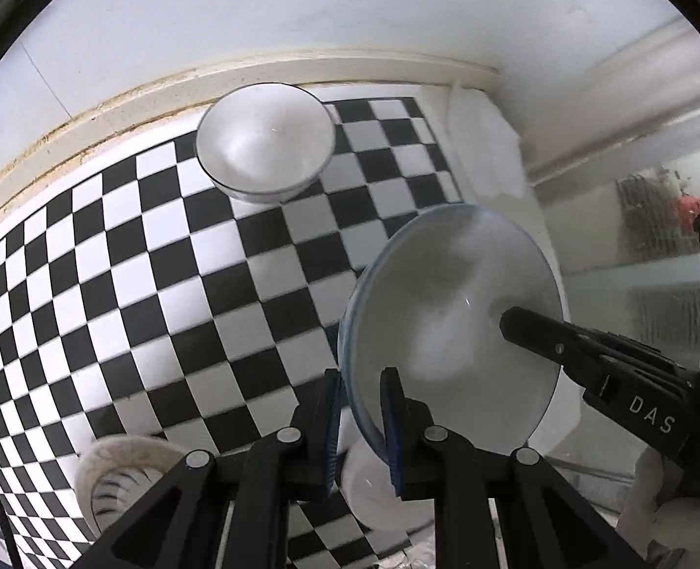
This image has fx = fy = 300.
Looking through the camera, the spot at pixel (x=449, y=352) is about 0.16 m away.
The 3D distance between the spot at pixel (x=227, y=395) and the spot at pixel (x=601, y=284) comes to 0.55 m.
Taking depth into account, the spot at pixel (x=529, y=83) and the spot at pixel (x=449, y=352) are 0.43 m apart.
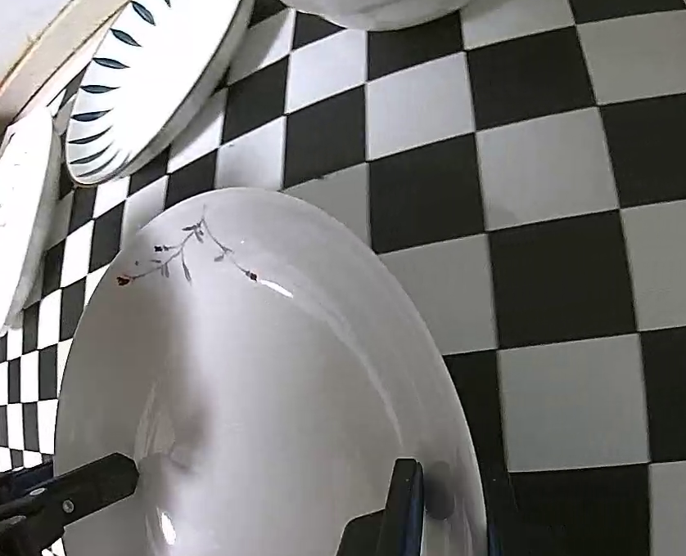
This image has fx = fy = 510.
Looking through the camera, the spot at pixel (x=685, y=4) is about 0.13 m away.
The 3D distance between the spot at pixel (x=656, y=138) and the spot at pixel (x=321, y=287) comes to 0.11 m.
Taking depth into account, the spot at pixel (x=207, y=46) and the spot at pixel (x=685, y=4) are 0.25 m apart.
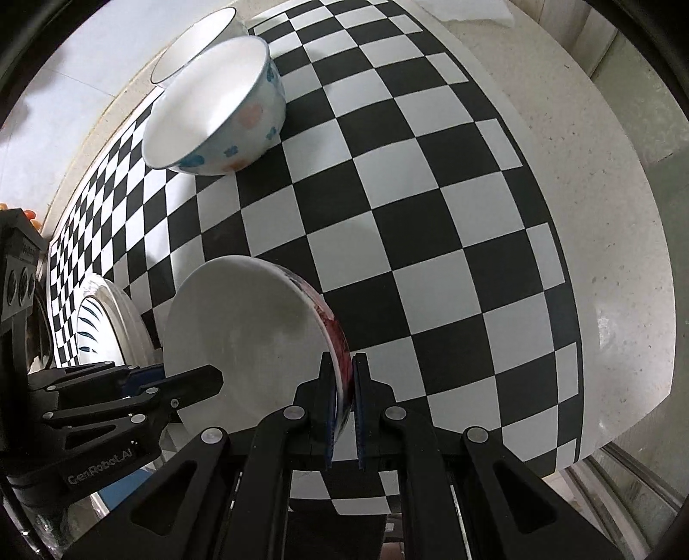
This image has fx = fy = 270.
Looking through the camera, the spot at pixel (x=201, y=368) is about 0.16 m away.
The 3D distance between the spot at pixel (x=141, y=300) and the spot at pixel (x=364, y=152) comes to 0.25 m.
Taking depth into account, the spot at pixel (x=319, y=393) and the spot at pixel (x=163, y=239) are 0.21 m apart.
